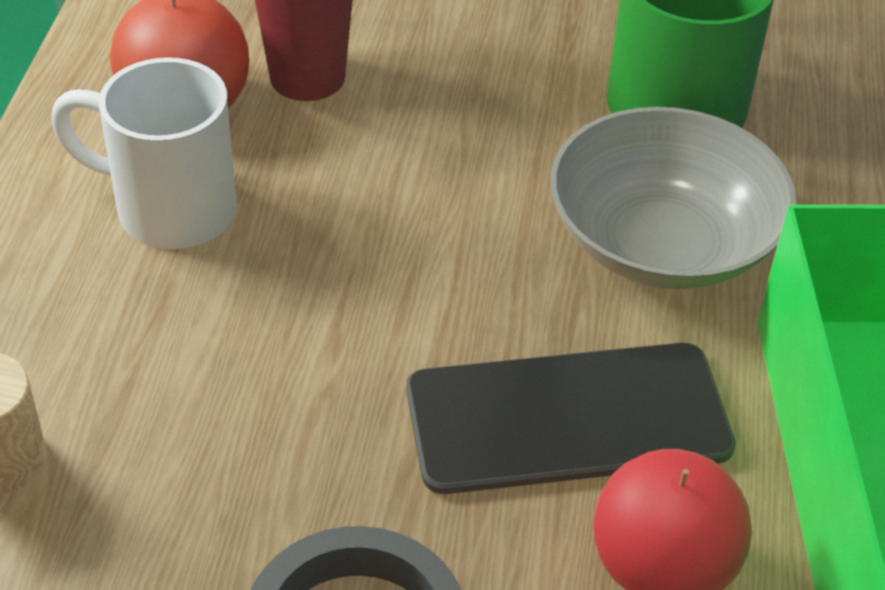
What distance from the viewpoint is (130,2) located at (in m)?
1.019

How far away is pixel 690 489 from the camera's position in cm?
68.4

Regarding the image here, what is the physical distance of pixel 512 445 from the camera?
77.0 cm

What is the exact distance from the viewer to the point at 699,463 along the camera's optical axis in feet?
2.289

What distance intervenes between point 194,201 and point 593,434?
0.826 feet

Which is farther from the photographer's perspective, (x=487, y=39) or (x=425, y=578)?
(x=487, y=39)

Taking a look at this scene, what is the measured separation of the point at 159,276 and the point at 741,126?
363 millimetres

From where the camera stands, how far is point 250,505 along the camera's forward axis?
0.751 m

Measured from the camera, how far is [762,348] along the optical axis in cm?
82.8

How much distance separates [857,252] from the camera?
0.799 metres

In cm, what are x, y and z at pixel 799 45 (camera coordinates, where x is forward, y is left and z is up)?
(100.8, -23.2, 16.2)

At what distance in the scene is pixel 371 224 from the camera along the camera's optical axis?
0.885m

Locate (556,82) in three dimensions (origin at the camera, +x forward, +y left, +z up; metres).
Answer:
(0.975, -0.071, 0.133)

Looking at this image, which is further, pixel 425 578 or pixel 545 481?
pixel 545 481

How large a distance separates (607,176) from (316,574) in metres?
0.308

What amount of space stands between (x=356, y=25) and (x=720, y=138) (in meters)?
0.259

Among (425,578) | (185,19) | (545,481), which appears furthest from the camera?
(185,19)
